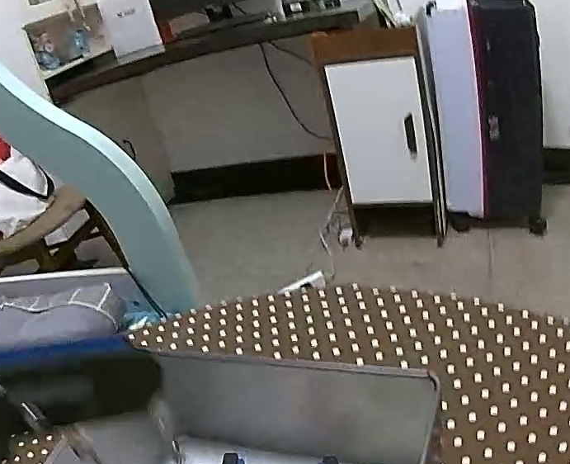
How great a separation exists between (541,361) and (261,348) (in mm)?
164

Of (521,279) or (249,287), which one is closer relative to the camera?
(521,279)

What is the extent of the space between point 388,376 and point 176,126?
2.302 metres

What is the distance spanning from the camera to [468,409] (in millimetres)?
226

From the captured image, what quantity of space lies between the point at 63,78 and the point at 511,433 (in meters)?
2.061

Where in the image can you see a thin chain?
[90, 454]

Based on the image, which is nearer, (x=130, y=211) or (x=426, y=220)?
(x=130, y=211)

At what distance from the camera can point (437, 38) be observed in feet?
4.434

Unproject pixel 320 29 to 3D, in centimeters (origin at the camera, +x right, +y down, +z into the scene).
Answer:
(10.5, -61.7, 146.0)

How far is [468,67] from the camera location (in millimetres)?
1364

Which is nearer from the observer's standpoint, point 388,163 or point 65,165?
point 65,165

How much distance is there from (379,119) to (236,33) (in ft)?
1.813

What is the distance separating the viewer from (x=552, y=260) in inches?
56.18

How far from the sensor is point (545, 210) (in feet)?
5.515

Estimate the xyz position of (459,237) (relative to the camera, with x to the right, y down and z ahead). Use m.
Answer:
(0.573, 0.001, 1.635)

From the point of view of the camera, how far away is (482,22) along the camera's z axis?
50.45 inches

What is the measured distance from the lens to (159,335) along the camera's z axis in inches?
13.46

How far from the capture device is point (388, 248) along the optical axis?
5.443 feet
